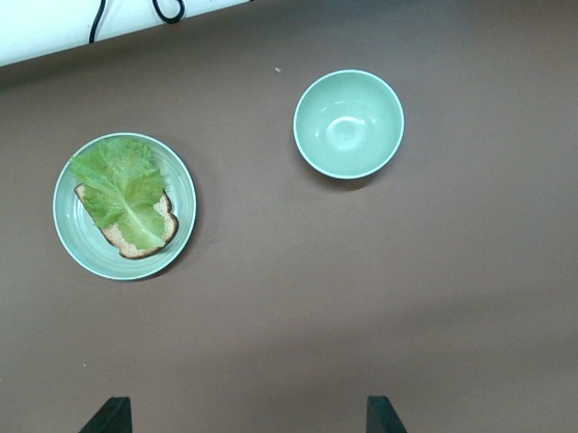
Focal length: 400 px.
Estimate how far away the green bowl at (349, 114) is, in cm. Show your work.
True size ≈ 13.6 cm
Edges: (294, 124), (404, 124)
Size in pixels = 404 - 294 = 110 px
Distance from the camera = focal length * true size / size in pixels = 400 * 13.6 / 110 = 49.5 cm
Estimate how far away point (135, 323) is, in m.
0.57
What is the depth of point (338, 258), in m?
0.55
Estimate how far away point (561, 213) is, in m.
0.53
